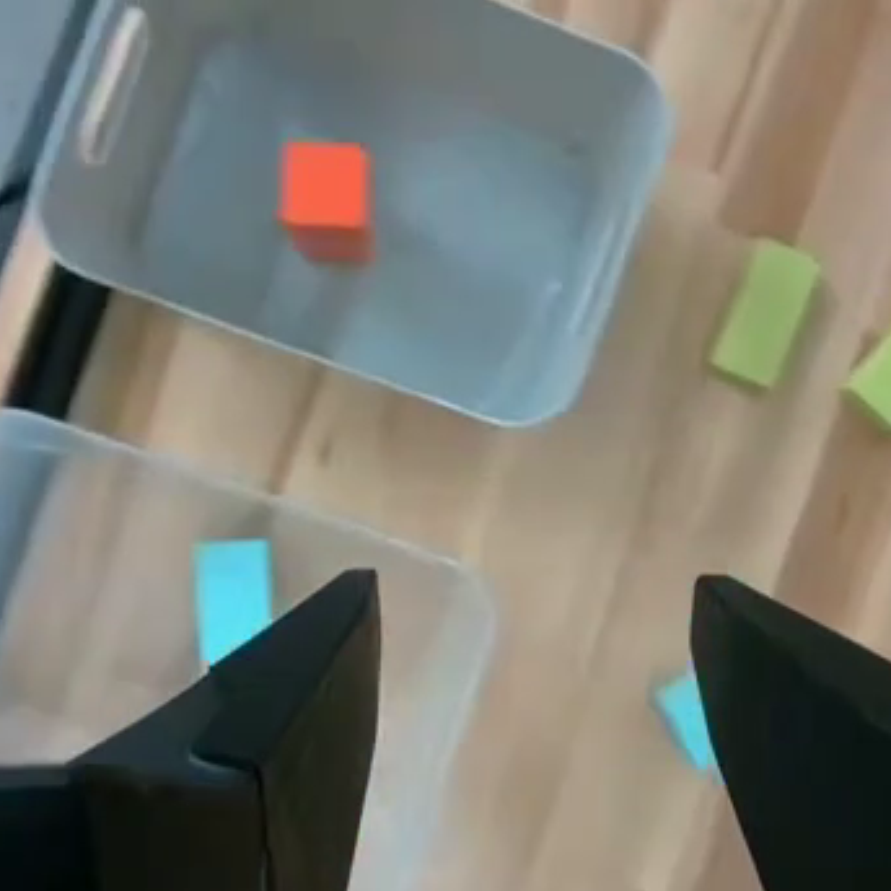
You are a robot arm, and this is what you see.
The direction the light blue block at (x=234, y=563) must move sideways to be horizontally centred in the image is right.
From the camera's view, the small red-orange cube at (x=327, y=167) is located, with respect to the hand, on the left.
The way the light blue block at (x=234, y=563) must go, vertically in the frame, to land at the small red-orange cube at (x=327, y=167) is up.
